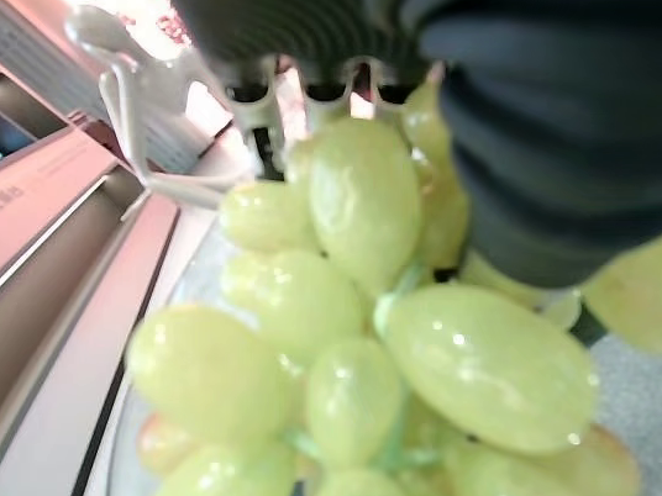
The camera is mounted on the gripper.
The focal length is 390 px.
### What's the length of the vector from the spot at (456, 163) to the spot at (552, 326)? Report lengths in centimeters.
3.6 cm

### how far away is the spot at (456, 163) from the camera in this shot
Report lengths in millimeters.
61 mm

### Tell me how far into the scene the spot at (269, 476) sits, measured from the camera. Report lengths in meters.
0.078 m

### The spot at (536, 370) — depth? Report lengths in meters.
0.063 m

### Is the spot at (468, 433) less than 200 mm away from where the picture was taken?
yep

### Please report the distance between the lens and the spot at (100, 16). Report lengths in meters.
0.322 m

